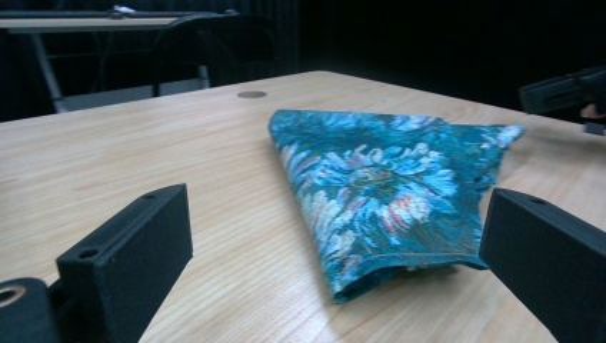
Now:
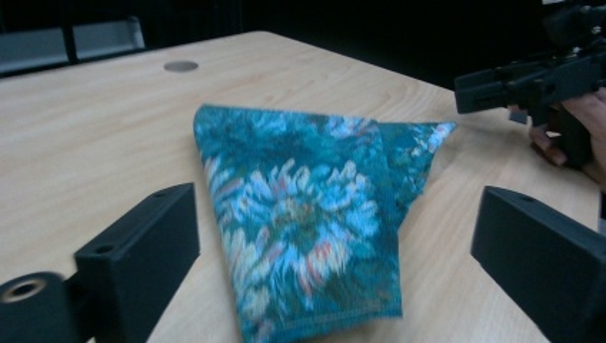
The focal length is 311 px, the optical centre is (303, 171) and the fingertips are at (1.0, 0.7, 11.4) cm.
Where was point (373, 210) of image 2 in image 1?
[451, 175]
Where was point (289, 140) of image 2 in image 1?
[359, 132]
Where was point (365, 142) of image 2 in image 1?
[434, 130]
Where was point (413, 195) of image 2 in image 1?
[486, 183]
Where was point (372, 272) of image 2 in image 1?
[454, 226]
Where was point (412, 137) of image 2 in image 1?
[480, 134]
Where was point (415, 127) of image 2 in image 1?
[481, 127]
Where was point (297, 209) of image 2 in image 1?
[375, 174]
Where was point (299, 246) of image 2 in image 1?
[380, 198]
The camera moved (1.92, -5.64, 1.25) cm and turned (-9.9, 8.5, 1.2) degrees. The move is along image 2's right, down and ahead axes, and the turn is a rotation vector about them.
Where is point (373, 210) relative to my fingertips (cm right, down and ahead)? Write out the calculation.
Match in image 1: (451, 175)
Lens distortion: small
With the camera's turn undone = (451, 175) rotated by (9.9, -8.5, -1.2) degrees = (399, 120)
Shift in y = 120 − 210 = -90 px
Pixels from centre = 120 − 171 = -51 px
Depth = (focal length × move down − pixels from centre × move ahead) ÷ shift = (311 × (-5.64) − (-51) × 1.25) ÷ (-90) = (-1754.04 − (-63.75)) ÷ (-90) = -1690.29 ÷ (-90) = 18.8 cm
Right of the camera = (x − centre x) × depth ÷ focal length = (373 − 303) × 18.8 ÷ 311 = 4.2 cm
Down from the camera = (y − centre y) × depth ÷ focal length = (210 − 171) × 18.8 ÷ 311 = 2.4 cm
From the fingertips = (right, down, depth) − fingertips = (4.2, 2.4, 18.8) − (1.0, 0.7, 11.4) = (3.2, 1.7, 7.4) cm
Between the fingers? no
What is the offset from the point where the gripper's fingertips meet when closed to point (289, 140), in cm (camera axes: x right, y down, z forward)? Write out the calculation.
Match in image 1: (359, 132)
Lens distortion: small
With the camera's turn undone = (359, 132) rotated by (9.9, -8.5, -1.2) degrees = (312, 76)
Shift in y = 76 − 140 = -64 px
Pixels from centre = 76 − 171 = -95 px
Depth = (focal length × move down − pixels from centre × move ahead) ÷ shift = (311 × (-5.64) − (-95) × 1.25) ÷ (-64) = (-1754.04 − (-118.75)) ÷ (-64) = -1635.29 ÷ (-64) = 25.6 cm
Right of the camera = (x − centre x) × depth ÷ focal length = (289 − 303) × 25.6 ÷ 311 = -1.2 cm
Down from the camera = (y − centre y) × depth ÷ focal length = (140 − 171) × 25.6 ÷ 311 = -2.6 cm
From the fingertips = (right, down, depth) − fingertips = (-1.2, -2.6, 25.6) − (1.0, 0.7, 11.4) = (-2.2, -3.3, 14.2) cm
Between the fingers? no
